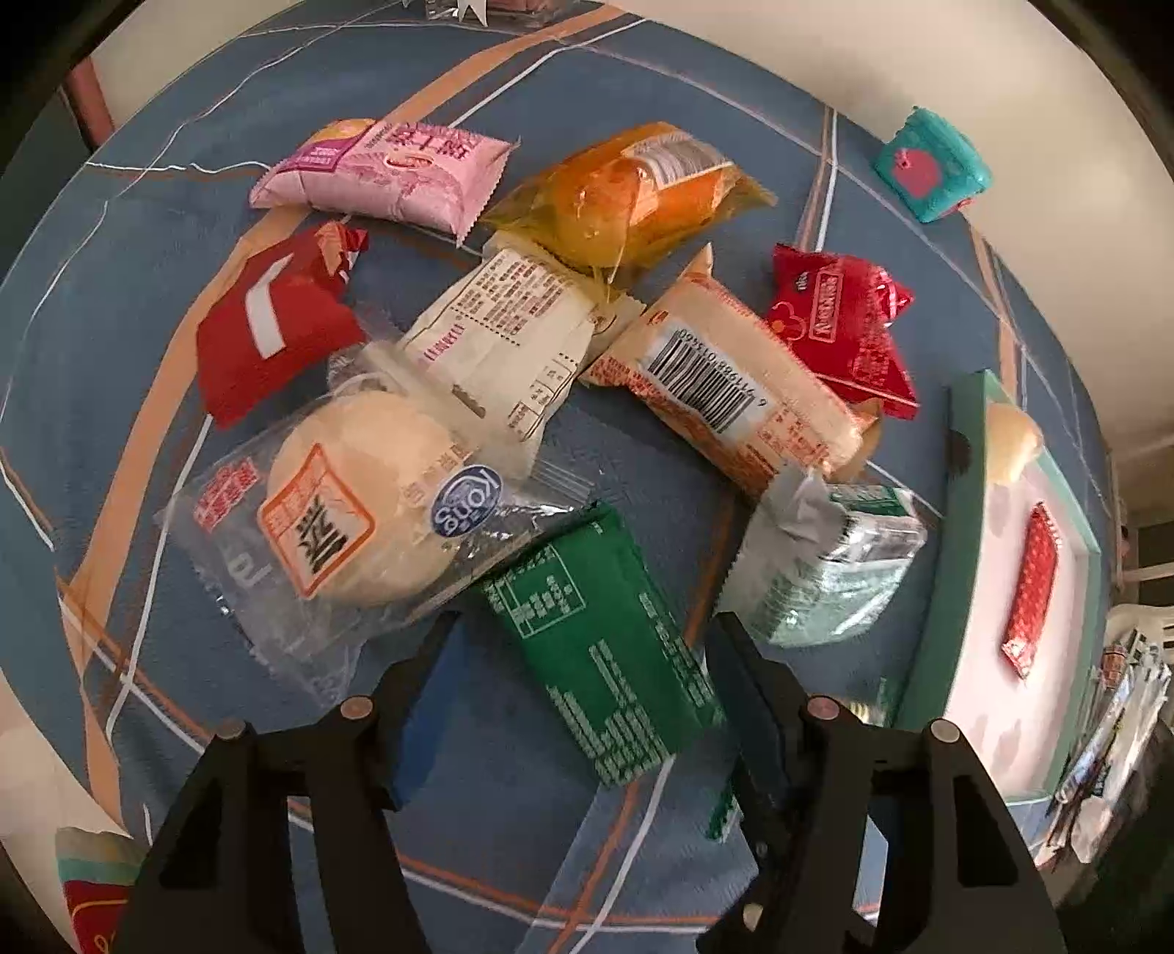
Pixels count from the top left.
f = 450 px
What horizontal direction, left or right, takes the pink packet at pixel (382, 175) to the pale green packet at pixel (829, 565) in this picture?
Answer:
right
Pick the orange packet at pixel (630, 191) as your reference: is the pale green packet at pixel (829, 565) to the left or to the right in the frame?
Answer:
right
Tell me whether the cream packet at pixel (507, 338) is left or right of the pale green packet at pixel (829, 565) in the image.
Answer:
left
From the cream packet at pixel (507, 338), is the pink packet at pixel (382, 175) down or up in the frame?
Answer:
up
